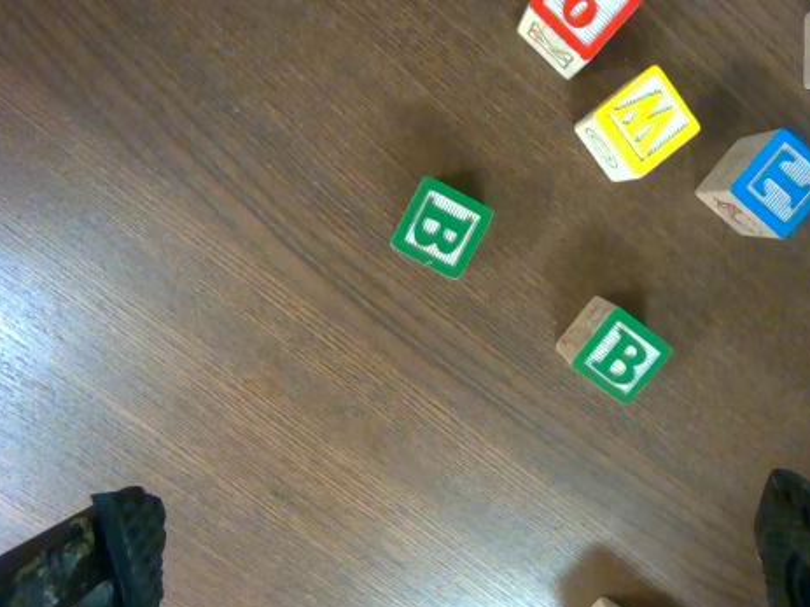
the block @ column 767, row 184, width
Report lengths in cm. 4 cm
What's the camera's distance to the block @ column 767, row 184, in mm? 213 mm
